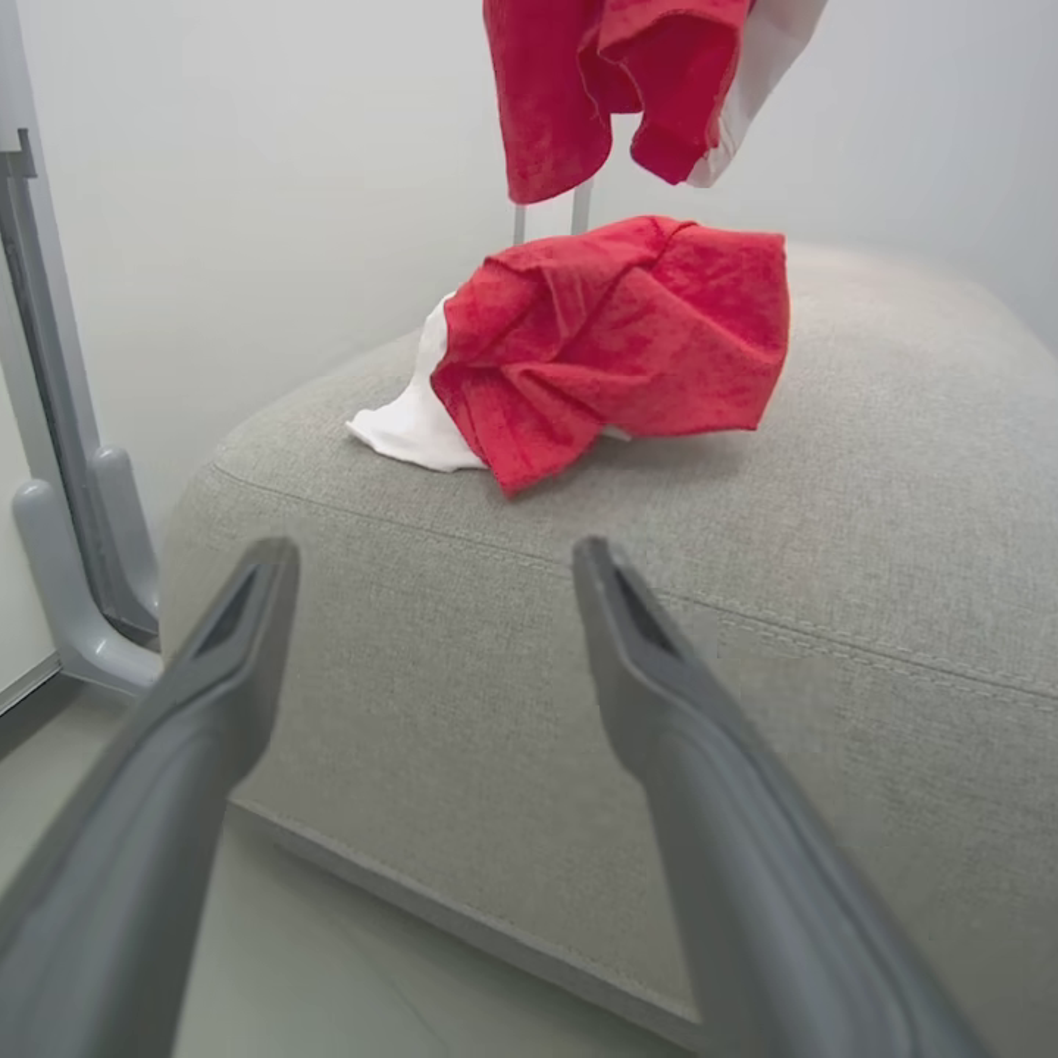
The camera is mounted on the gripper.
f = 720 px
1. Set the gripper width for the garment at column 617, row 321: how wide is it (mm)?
103 millimeters
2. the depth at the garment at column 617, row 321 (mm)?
332 millimeters
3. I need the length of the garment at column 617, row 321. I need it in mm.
173 millimeters
